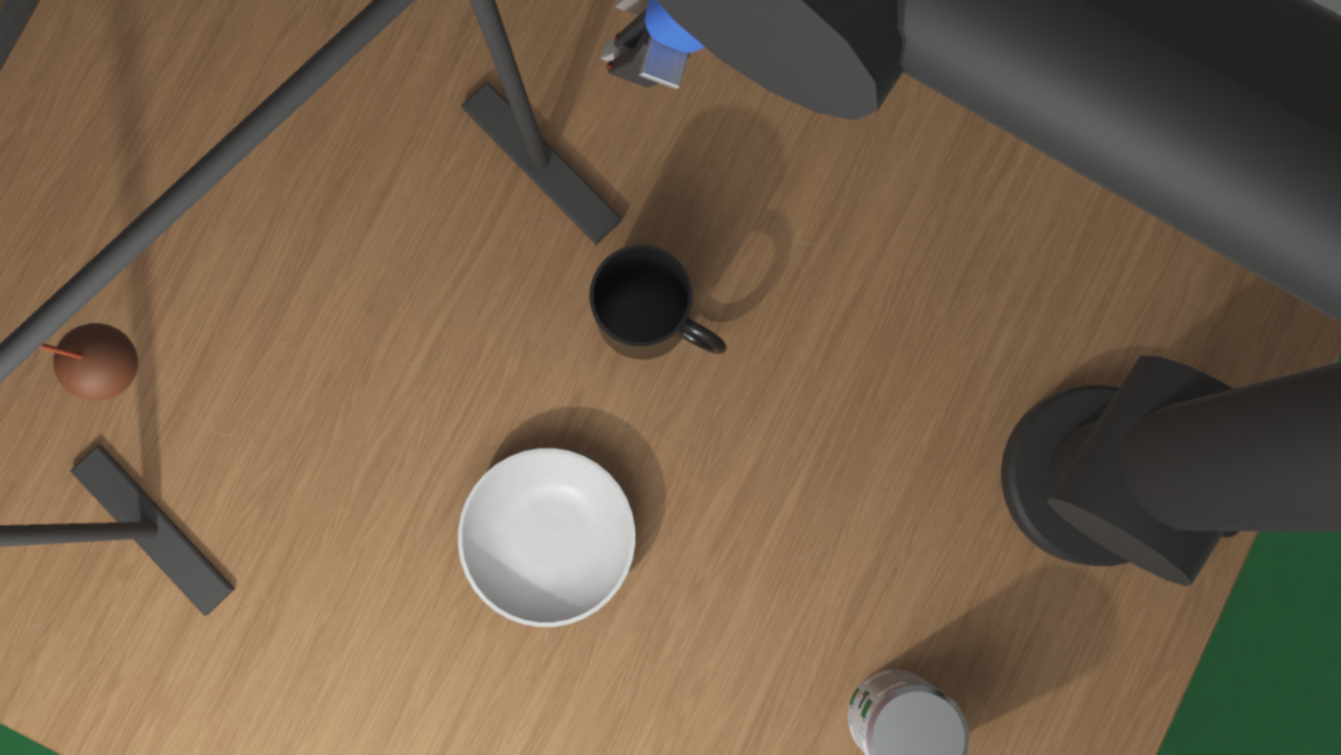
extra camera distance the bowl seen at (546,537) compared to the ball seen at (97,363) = 371 mm
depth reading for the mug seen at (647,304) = 1119 mm
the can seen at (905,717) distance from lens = 984 mm
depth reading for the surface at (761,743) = 1090 mm
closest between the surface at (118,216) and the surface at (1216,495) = the surface at (1216,495)
